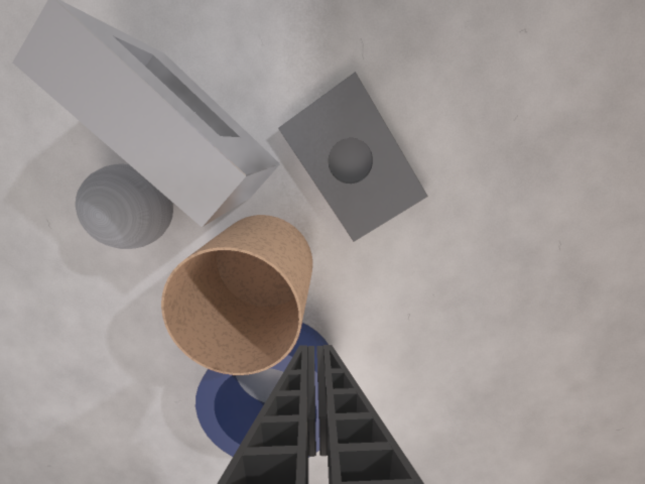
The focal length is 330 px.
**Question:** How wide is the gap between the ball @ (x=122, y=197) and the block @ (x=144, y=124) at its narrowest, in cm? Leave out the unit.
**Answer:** 3

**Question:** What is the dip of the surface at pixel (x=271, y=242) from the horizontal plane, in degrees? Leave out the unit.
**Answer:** 90

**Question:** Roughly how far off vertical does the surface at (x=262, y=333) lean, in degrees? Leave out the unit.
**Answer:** 0

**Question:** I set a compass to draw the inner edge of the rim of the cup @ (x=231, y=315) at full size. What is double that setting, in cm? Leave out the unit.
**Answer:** 7

